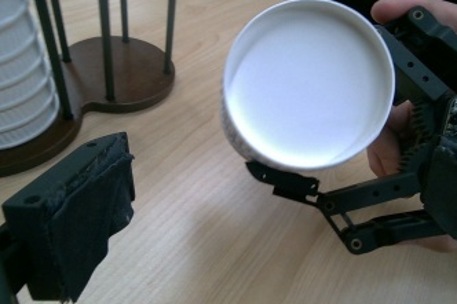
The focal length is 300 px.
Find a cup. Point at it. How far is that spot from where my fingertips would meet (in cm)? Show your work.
Where the fingertips would meet: at (271, 158), depth ≈ 11.4 cm
Cup: at (307, 77), depth ≈ 10.7 cm
Forward = object depth - fingertip depth = 10.7 - 11.4 = -0.7 cm
Right of the fingertips ≈ 1.2 cm
Down from the fingertips ≈ -3.0 cm
Total distance = √(forward² + right² + down²) = √((-0.7)² + 1.2² + (-3.0)²) = 3.3 cm
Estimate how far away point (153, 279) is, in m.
0.182
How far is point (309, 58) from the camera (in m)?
0.107
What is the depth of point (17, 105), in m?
0.190
